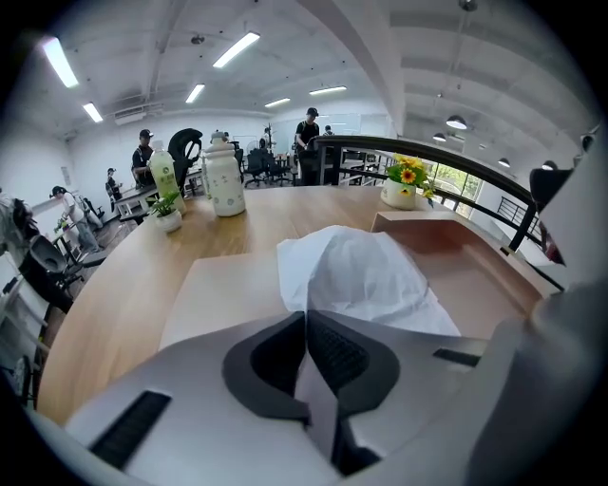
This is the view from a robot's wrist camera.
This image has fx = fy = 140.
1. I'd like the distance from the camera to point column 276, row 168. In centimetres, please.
368cm
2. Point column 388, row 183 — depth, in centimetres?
40cm
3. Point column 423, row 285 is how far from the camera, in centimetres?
15cm
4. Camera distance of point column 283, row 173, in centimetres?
384cm
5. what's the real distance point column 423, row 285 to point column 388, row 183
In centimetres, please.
37cm
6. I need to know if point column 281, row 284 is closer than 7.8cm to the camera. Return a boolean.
false
